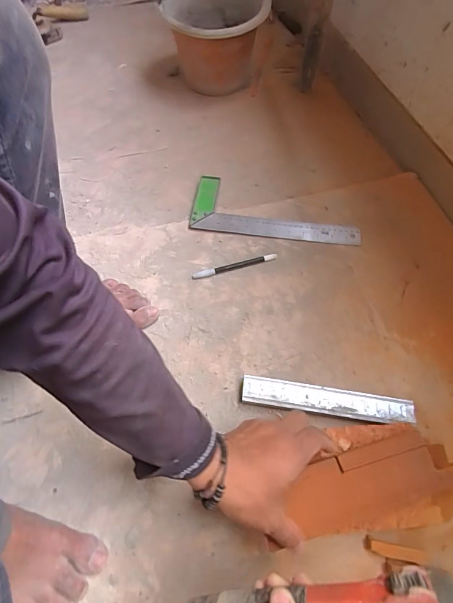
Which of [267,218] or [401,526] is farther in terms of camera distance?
[267,218]

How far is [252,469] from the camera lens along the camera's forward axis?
1.078 ft

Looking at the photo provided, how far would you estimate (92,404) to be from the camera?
28.2cm

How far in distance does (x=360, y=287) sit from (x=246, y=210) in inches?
9.62

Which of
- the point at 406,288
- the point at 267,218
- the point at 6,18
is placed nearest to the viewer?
the point at 6,18

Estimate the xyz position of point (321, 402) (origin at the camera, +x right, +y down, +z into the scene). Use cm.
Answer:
(12.6, 12.8, 46.9)

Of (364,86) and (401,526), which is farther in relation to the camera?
(364,86)

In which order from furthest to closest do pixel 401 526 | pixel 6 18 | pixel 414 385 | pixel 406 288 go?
pixel 406 288
pixel 414 385
pixel 401 526
pixel 6 18

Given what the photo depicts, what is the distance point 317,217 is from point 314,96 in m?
0.393

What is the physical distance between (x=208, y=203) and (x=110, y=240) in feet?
0.624

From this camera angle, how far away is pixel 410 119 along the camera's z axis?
2.080ft

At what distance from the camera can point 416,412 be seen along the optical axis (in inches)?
18.67

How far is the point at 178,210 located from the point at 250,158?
20.7 cm

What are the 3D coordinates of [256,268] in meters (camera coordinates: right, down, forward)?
(0.052, -0.060, 0.578)

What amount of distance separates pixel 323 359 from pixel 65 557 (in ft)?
1.252

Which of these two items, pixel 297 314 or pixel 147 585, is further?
pixel 297 314

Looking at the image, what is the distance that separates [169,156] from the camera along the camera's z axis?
0.708m

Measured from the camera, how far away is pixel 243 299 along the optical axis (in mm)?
557

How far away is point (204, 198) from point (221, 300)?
22.0cm

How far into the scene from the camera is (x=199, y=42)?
662mm

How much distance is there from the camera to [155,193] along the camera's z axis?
2.188 ft

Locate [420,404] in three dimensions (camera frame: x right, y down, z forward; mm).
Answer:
(264, 135, 479)

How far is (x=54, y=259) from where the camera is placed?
252mm
